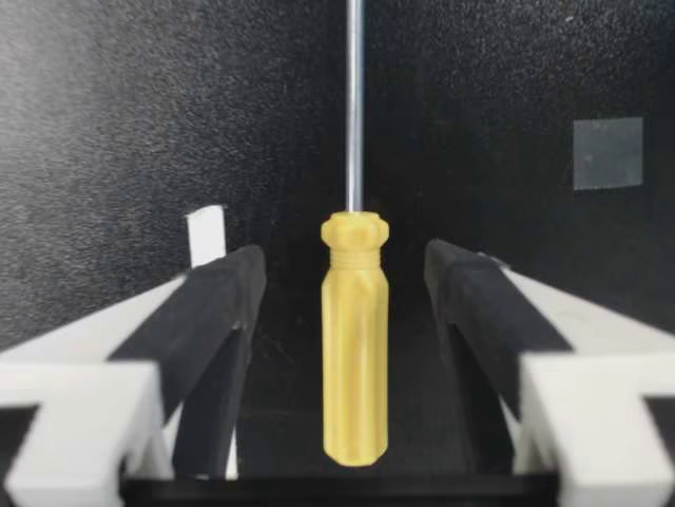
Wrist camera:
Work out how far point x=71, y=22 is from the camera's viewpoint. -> Roughly 16.7 centimeters from the viewpoint.
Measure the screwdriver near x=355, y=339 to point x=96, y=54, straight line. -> Estimated: 9.8 centimeters.
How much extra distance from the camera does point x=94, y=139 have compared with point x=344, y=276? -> Around 2.9 centimeters deeper.
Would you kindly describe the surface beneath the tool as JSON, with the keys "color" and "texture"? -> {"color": "black", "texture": "finely grained"}
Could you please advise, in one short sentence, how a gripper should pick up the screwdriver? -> Close the jaws gently around the sides of the yellow handle and keep a firm hold before lifting.
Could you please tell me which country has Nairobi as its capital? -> Kenya
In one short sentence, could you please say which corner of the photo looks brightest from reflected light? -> The upper left corner looks brightest, with a pale sheen on the surface.
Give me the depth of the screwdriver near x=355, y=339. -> Roughly 14.3 centimeters.
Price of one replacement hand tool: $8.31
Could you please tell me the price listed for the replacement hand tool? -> $8.31
